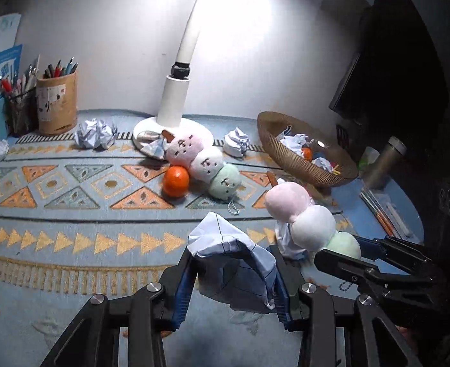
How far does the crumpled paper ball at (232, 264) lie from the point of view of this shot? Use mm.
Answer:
It's roughly 96 mm from the lens.
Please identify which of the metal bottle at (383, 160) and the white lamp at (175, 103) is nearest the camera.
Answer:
Going with the white lamp.
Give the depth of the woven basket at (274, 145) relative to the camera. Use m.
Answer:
Close to 0.346 m.
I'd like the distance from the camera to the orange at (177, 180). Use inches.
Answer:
9.5 in.
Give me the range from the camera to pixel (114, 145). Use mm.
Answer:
I'd say 308 mm.
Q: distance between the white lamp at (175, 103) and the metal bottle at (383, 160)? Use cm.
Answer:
They're about 61.6 cm apart.
